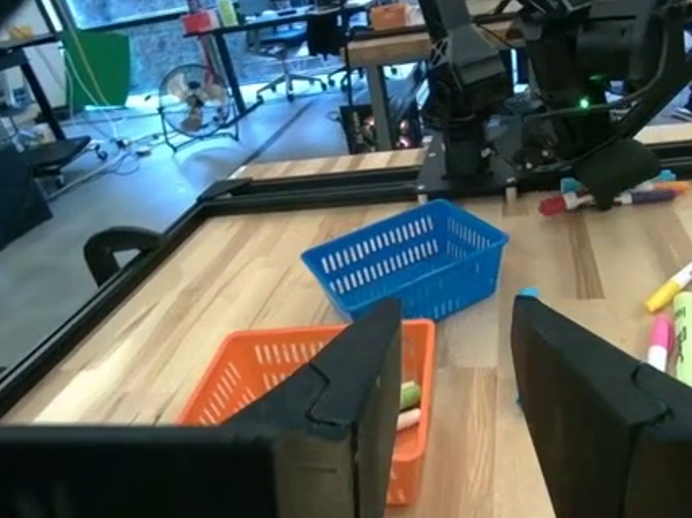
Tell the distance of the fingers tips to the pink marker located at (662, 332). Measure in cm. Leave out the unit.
32.3
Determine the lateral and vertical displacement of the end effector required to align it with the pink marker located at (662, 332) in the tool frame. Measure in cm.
right 17.0, down 14.2
